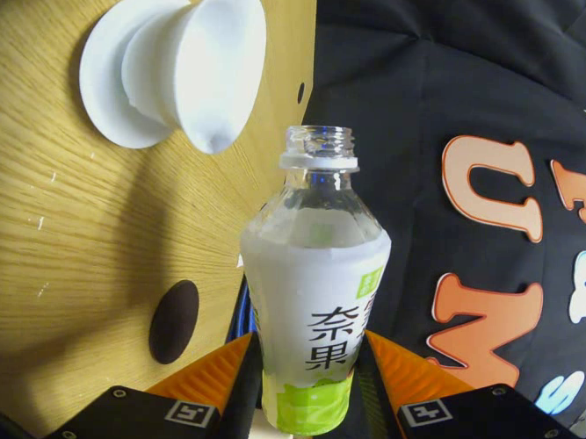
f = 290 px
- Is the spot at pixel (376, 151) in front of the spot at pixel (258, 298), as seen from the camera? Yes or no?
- No.
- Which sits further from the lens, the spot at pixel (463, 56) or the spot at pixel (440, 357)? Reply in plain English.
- The farther one is the spot at pixel (463, 56).
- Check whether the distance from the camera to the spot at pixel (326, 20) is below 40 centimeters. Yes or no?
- No.
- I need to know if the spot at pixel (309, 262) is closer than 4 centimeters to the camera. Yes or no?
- No.
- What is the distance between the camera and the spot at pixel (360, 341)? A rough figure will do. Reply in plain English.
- I'd say 11 centimeters.
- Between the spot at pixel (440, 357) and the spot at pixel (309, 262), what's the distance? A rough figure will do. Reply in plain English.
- Around 54 centimeters, point to point.
